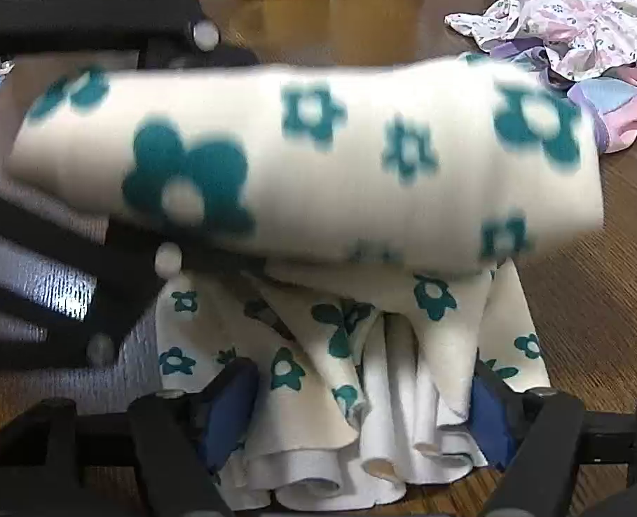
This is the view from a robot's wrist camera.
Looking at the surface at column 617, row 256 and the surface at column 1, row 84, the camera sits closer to the surface at column 617, row 256.
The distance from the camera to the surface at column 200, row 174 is 10.2 centimetres.
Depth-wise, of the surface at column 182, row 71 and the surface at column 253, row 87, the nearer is the surface at column 253, row 87.
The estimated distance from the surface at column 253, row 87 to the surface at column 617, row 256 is 18.6 centimetres.
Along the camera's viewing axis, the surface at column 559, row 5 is 34.8 centimetres out.
